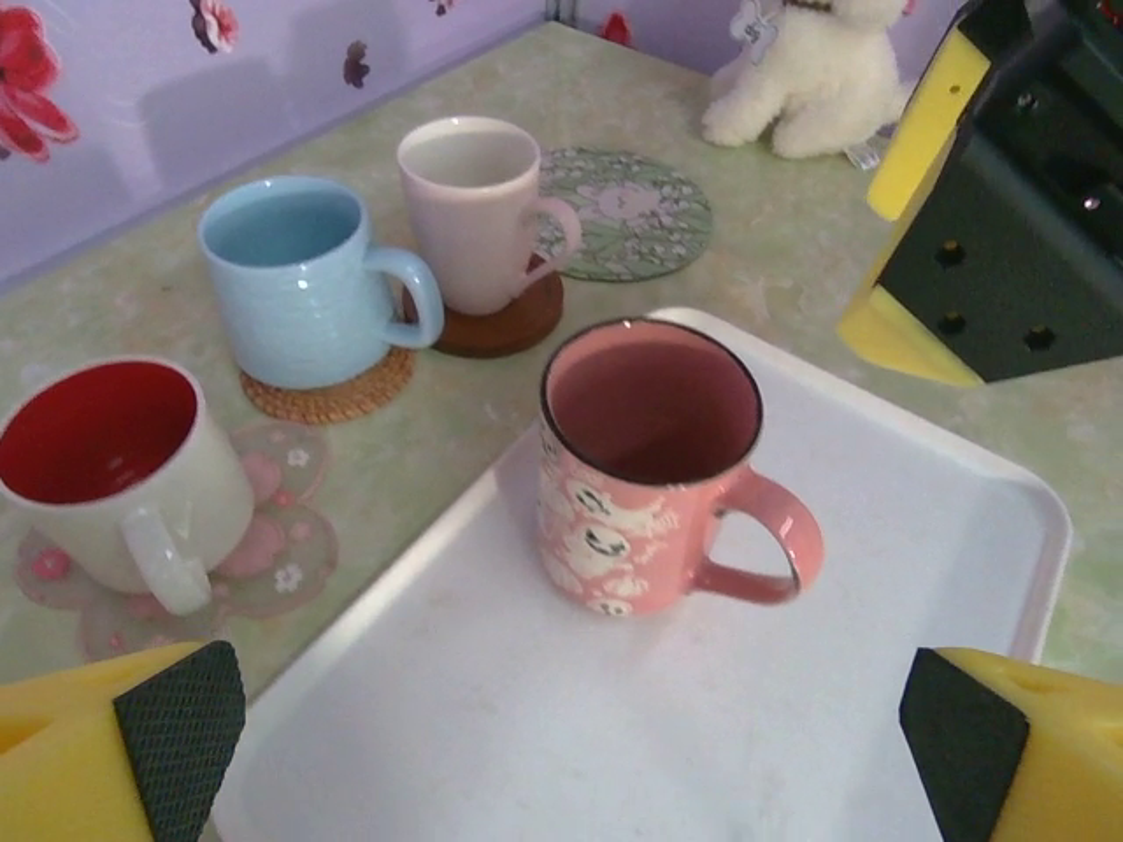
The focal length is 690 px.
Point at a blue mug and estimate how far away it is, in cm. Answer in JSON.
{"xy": [306, 302], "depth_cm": 36.4}
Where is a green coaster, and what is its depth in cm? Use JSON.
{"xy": [644, 214], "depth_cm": 54.8}
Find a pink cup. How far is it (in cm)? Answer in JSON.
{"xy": [653, 411], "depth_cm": 32.1}
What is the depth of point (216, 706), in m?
0.089
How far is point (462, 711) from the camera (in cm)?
30.2
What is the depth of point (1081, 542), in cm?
37.3
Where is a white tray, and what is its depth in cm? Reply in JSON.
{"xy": [469, 706], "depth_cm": 30.4}
